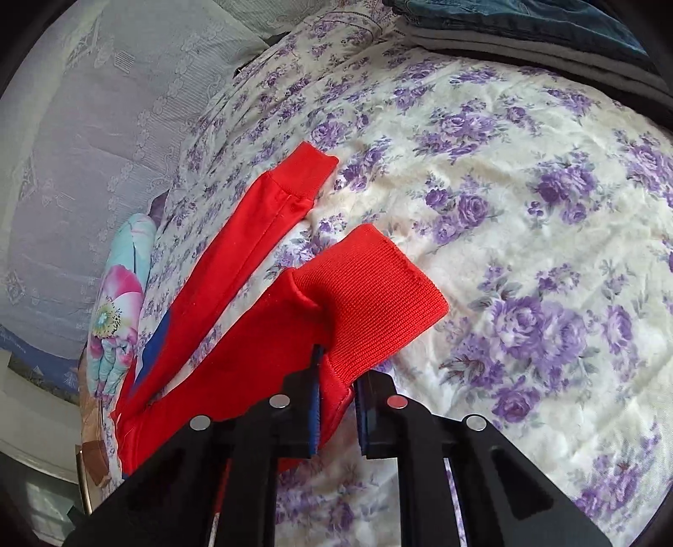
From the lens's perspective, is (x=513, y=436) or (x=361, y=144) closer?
(x=513, y=436)

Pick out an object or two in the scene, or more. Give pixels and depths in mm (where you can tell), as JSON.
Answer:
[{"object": "lace curtain", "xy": [105, 126]}, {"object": "pants", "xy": [261, 354], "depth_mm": 151}]

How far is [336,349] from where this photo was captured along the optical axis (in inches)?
4.20

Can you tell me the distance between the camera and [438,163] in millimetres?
154

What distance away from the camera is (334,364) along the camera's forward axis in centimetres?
10.4

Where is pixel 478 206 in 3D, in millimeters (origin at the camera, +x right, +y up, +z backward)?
(79, 46, -126)

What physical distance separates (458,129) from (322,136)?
0.16 metres

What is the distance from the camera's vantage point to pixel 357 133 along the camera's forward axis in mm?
225

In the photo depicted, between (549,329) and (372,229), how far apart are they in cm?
9.8

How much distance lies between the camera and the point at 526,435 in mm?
71

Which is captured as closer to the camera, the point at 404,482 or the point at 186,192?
the point at 404,482

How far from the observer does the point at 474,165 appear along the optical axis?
13.6cm

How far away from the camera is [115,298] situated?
0.40 meters

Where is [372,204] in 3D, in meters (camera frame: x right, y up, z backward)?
(0.024, 0.059, -0.177)

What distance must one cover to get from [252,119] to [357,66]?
0.742 ft

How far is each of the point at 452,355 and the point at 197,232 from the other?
453mm

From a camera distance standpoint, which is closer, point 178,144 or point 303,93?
point 303,93

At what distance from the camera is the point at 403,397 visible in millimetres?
77
